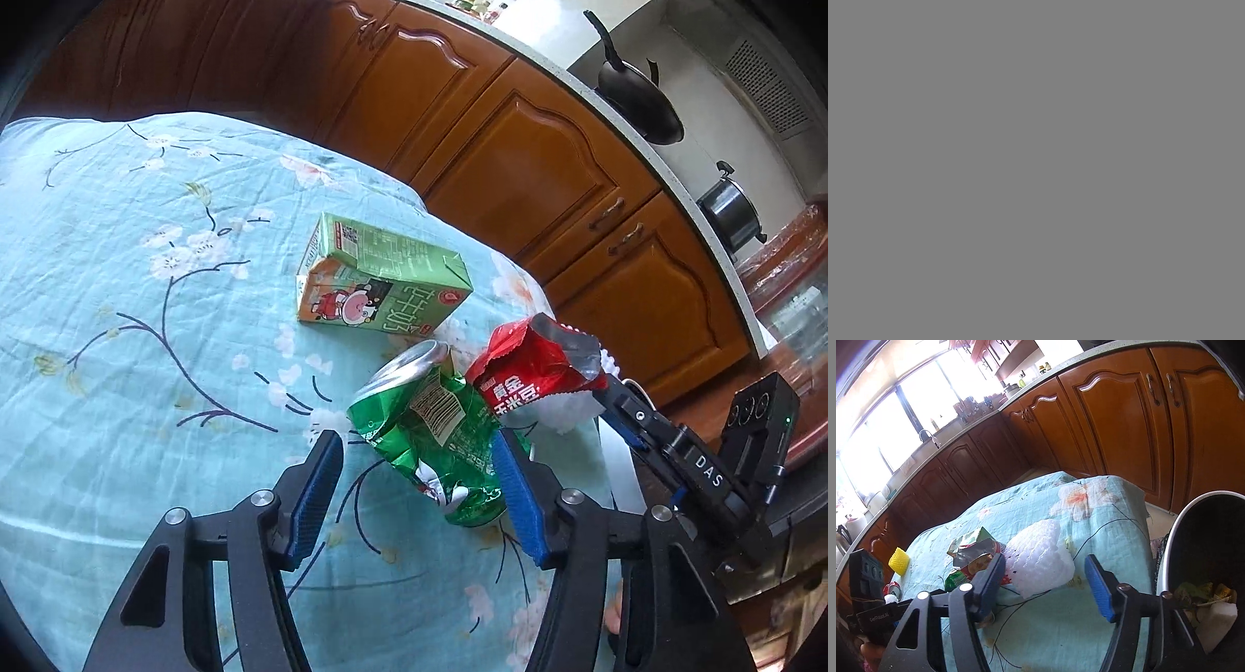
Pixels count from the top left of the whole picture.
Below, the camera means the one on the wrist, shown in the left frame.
Is the green milk carton seen at [383, 282] more distant from the camera than 24 centimeters? Write 1 for yes and 0 for no.
=> 0
Is the red snack bag seen at [534, 372] more distant from the camera than 40 centimeters? Write 1 for yes and 0 for no.
=> 0
Is the crushed green can seen at [437, 432] more distant from the camera than 10 centimeters? Write 1 for yes and 0 for no.
=> 1
Is the surface at [296, 390] more distant from the camera than 20 centimeters? Write 1 for yes and 0 for no.
=> 0
Is the surface at [268, 102] more distant from the camera than 200 centimeters? Write 1 for yes and 0 for no.
=> 0
